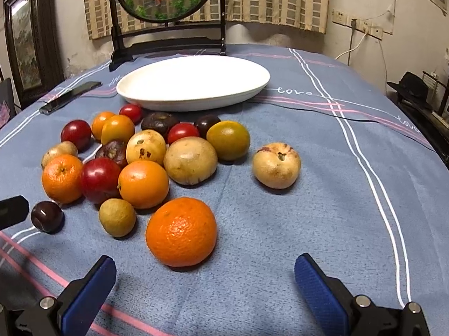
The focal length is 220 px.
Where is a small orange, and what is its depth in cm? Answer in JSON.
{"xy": [180, 234], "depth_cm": 11.4}
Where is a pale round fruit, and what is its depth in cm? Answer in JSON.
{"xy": [190, 160], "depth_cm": 16.5}
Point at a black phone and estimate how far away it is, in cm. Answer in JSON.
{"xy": [68, 97], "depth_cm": 38.2}
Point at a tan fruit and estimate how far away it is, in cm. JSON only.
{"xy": [147, 144], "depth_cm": 17.2}
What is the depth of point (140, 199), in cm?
14.8
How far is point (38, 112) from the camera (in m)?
0.362
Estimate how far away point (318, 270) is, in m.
0.088
